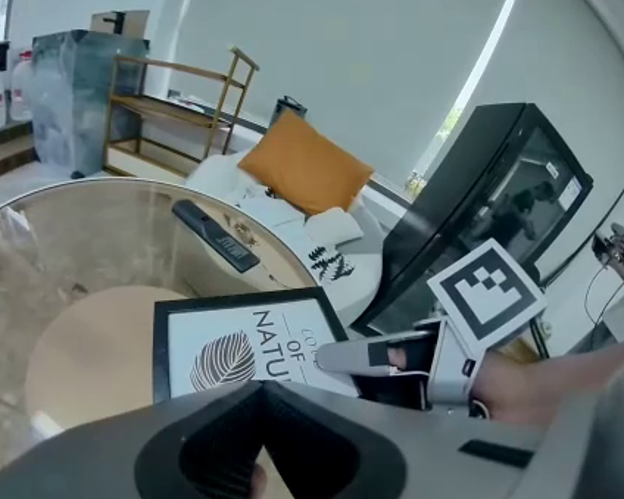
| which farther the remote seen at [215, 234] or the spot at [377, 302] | spot at [377, 302] |
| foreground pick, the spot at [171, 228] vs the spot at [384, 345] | spot at [384, 345] |
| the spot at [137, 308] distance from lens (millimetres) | 393 |
